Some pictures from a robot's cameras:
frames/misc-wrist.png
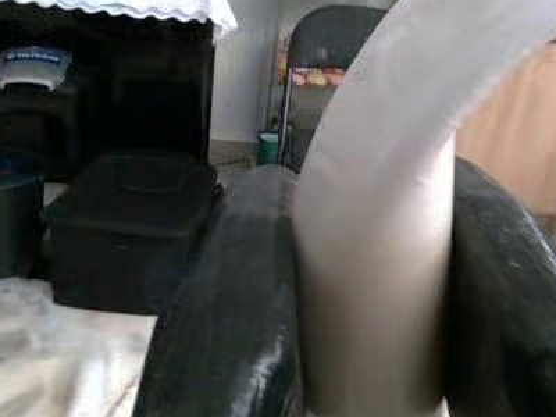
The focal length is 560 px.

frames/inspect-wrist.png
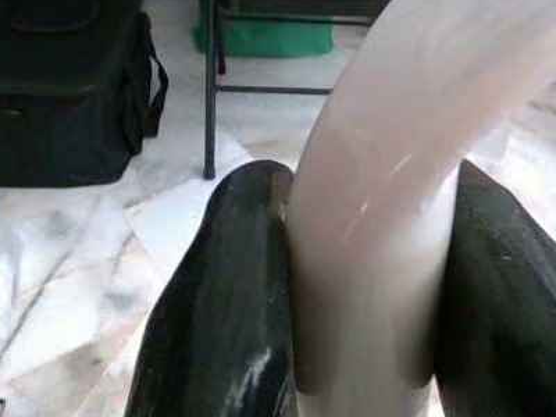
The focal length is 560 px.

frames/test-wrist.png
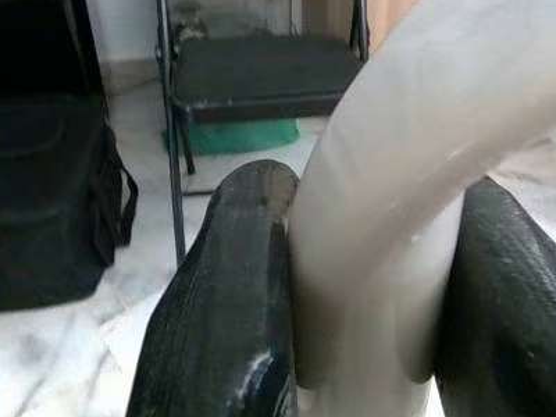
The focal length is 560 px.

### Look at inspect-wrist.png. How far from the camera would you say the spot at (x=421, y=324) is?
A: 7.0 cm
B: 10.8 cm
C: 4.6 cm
A

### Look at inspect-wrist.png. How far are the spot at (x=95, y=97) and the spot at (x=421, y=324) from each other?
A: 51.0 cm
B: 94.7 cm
B

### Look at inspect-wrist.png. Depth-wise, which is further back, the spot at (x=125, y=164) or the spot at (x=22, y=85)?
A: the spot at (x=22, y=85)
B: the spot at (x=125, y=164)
B

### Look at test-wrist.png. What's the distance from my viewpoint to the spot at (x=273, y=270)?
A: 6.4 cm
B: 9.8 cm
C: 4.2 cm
A

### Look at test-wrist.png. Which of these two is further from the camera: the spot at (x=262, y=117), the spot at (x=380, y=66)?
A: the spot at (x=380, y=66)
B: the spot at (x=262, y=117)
B

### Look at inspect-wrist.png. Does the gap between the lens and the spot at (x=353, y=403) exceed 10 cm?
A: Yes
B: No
B

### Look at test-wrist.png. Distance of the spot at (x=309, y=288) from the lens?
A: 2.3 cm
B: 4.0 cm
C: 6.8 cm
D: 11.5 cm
C

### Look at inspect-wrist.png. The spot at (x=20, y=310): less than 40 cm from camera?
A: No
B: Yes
A

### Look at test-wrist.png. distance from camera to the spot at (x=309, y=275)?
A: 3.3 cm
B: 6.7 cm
B

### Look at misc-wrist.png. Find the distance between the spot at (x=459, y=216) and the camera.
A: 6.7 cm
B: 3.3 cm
A

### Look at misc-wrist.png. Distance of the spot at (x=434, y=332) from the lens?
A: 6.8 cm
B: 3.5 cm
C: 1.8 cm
A

